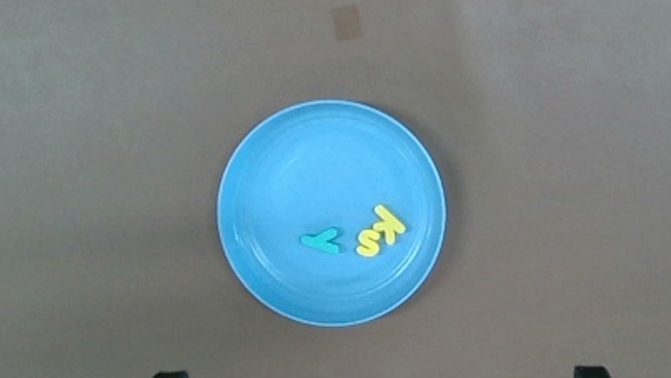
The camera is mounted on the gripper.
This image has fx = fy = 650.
Prompt: Before I do anything, I need to know how wide the blue plate at 308,179 is.
Response: Something like 19.7 cm.

Prompt: Could you estimate how far the blue plate at 308,179 is from the camera?
Response: Depth: 57.5 cm.

